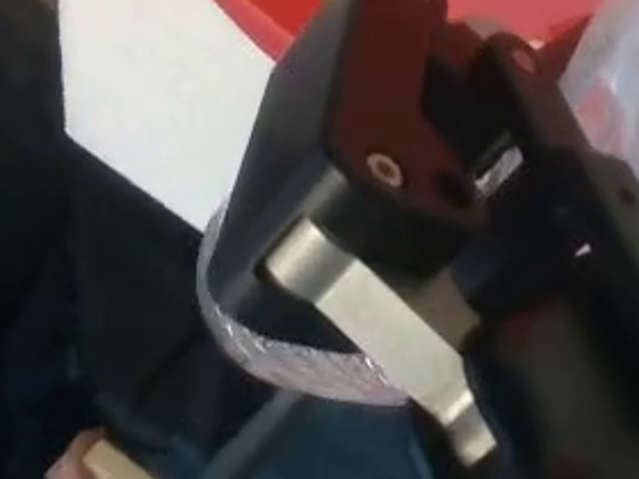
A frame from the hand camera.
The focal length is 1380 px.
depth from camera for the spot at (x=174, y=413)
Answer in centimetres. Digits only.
179
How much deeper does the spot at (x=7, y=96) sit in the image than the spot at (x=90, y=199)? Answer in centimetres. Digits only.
38
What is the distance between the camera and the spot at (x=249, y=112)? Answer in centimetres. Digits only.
63
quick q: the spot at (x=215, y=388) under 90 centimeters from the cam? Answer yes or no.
no
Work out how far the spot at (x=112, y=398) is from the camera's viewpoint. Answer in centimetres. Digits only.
159
